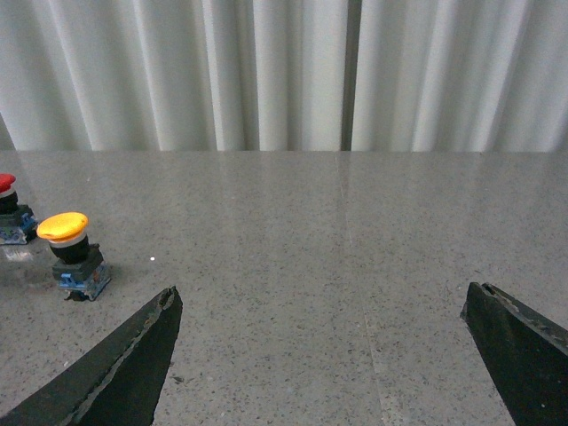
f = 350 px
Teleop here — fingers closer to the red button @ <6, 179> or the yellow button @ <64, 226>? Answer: The yellow button.
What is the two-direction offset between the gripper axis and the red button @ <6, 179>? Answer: Left by 30.9 cm and down by 8.4 cm.
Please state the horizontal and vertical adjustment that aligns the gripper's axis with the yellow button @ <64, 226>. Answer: Left by 18.7 cm and down by 7.9 cm.
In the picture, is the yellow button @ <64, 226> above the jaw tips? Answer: Yes.
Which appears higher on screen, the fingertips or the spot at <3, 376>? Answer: The fingertips.
